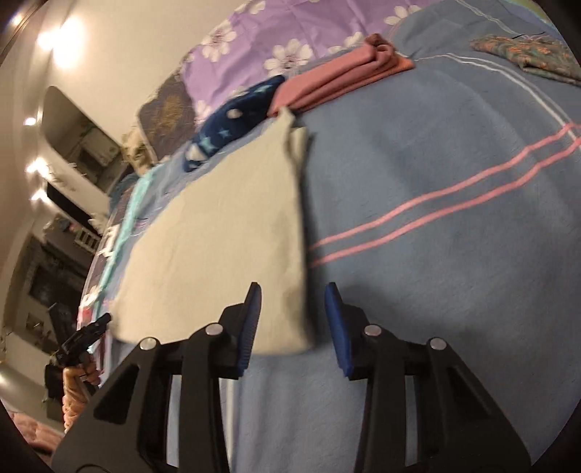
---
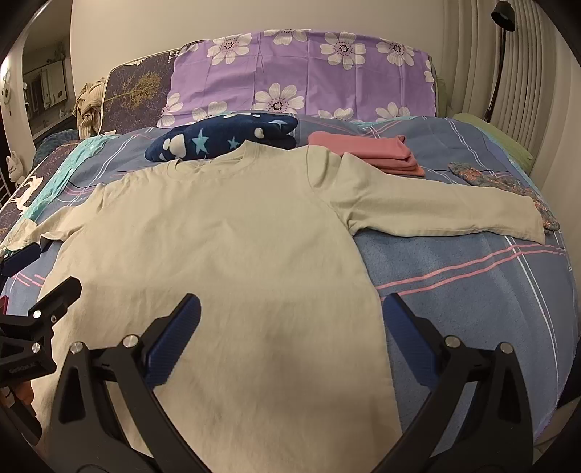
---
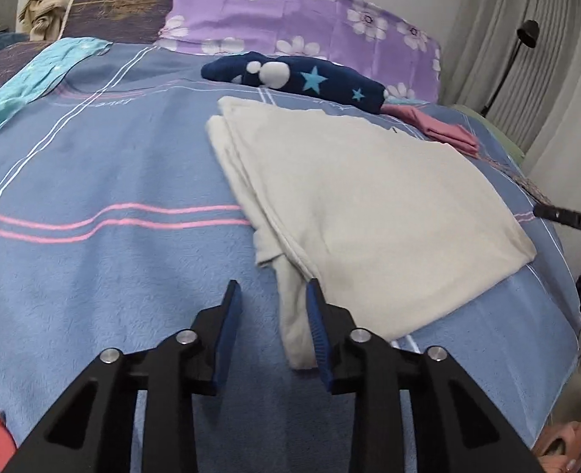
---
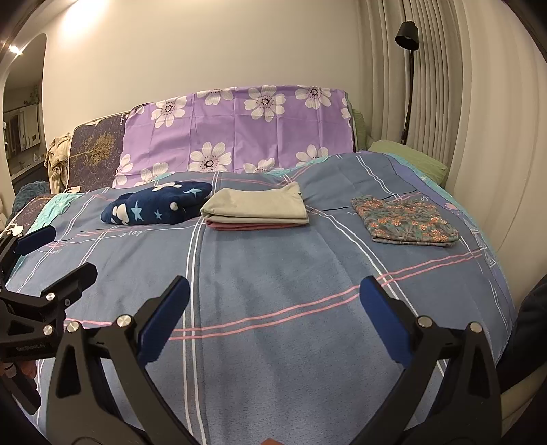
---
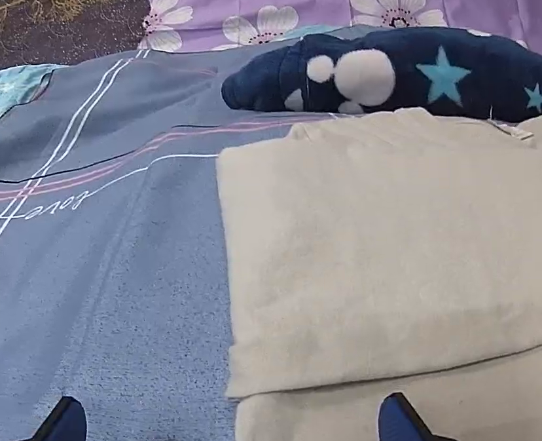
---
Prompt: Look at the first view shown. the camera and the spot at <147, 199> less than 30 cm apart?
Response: no

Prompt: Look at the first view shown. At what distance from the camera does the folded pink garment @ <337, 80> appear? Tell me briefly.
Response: 23.7 cm from the camera.

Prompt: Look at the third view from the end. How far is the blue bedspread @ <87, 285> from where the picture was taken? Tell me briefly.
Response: Estimated at 11.0 cm.

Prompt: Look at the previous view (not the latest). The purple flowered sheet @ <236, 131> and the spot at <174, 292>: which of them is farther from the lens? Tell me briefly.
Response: It's the purple flowered sheet @ <236, 131>.

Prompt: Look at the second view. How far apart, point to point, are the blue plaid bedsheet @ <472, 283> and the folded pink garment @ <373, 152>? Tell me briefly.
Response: About 25.4 cm apart.

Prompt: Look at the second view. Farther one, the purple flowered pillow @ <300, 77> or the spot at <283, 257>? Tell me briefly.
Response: the purple flowered pillow @ <300, 77>

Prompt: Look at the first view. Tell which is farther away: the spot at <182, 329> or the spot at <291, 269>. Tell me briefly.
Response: I'd go with the spot at <182, 329>.

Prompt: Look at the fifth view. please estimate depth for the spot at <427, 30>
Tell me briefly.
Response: Looks like 36.5 cm.

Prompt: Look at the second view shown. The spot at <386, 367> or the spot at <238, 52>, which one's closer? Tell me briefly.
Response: Closer: the spot at <386, 367>

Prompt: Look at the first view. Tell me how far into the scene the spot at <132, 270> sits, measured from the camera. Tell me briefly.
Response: Roughly 37.5 cm.

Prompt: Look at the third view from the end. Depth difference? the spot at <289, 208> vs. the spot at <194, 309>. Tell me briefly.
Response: It's 4.1 cm deeper.

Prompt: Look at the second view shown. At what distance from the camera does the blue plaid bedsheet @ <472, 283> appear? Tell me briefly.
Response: Somewhere near 18.3 cm.

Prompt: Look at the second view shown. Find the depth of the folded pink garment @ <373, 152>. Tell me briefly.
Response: Depth: 34.0 cm.

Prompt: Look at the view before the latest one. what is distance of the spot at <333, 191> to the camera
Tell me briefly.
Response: 70.3 cm or so.

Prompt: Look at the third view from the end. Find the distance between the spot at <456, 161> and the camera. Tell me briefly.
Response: 37.6 cm.

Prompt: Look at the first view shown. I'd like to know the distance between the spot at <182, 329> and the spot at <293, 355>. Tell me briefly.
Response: About 12.9 cm, straight-line.

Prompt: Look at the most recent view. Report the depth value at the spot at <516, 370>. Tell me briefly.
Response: I'd say 12.5 cm.

